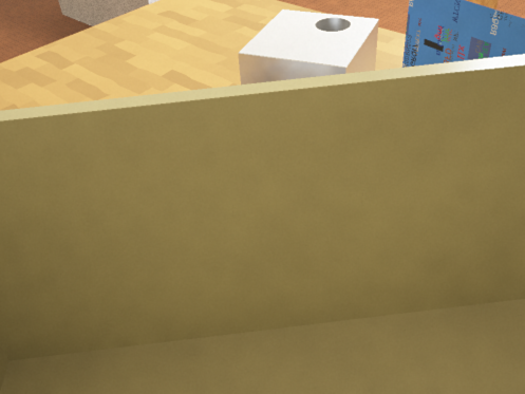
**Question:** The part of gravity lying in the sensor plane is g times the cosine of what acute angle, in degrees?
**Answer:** 39°

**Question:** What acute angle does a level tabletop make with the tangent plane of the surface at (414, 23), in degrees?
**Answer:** 90°

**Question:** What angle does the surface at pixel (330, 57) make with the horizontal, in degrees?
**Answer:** 0°

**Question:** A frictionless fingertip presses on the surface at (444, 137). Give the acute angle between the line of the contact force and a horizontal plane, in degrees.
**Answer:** 0°

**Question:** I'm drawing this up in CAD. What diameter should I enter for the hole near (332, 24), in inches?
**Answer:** 1.1 inches

